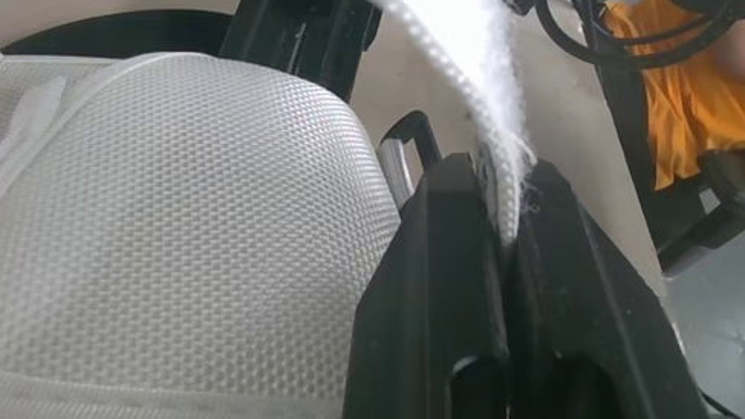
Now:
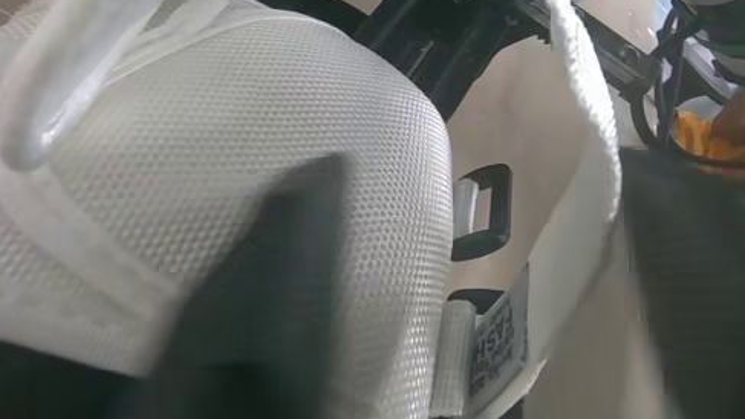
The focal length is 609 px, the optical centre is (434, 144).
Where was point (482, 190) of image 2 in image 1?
[406, 143]
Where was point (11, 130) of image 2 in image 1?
out of view
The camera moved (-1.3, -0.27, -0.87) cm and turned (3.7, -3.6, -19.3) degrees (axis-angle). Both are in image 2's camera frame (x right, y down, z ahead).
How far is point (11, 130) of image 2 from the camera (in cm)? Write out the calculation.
Same point in image 1: out of view, so can't triangulate
Depth: about 8.5 cm
